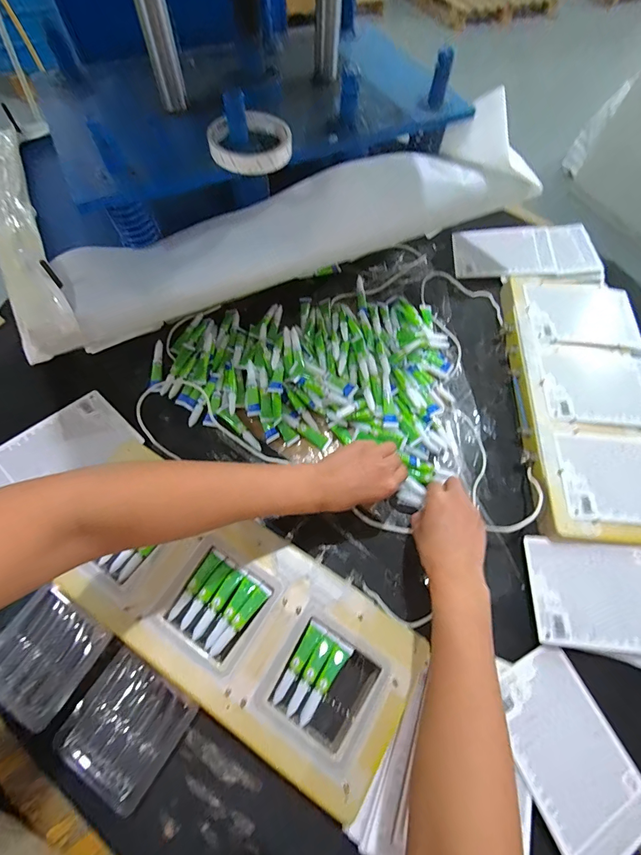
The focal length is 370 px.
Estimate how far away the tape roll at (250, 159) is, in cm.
41.5
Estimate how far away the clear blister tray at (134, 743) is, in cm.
37.6
